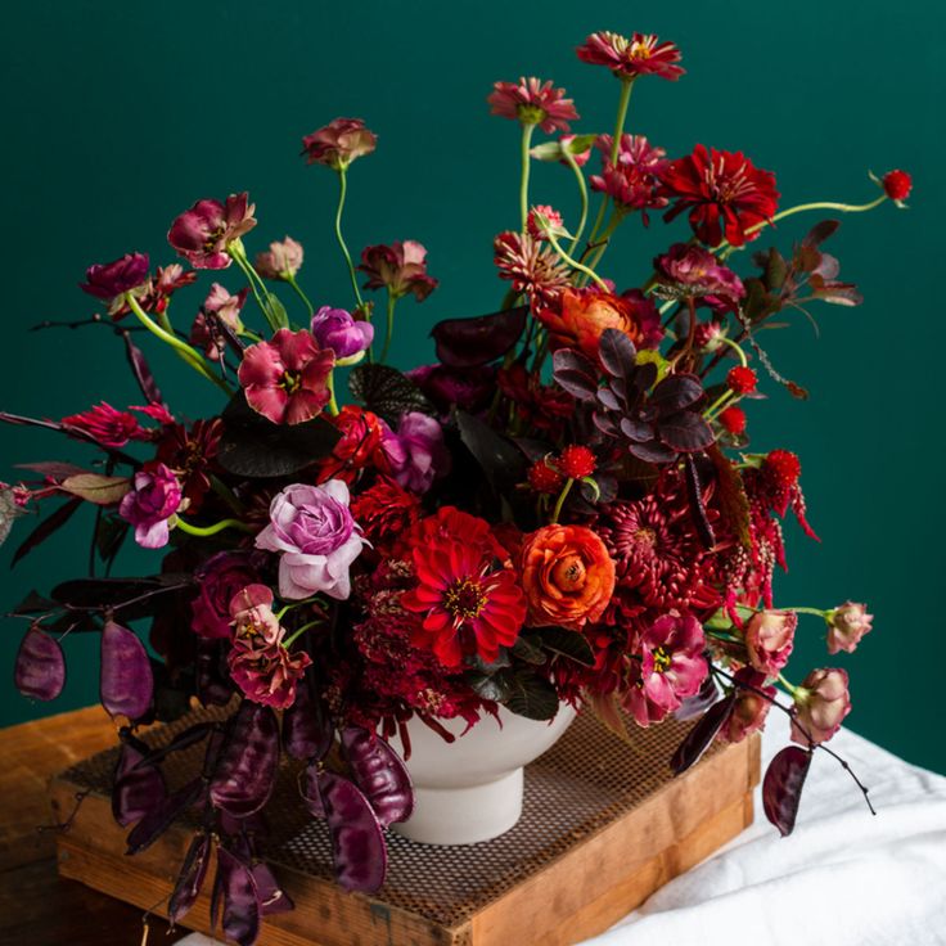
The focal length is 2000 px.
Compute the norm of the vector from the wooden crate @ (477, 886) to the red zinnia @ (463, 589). 0.25 metres
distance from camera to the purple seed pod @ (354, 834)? 1.25 metres
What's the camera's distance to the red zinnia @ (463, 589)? 1.18 metres
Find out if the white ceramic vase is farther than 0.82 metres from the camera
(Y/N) Y
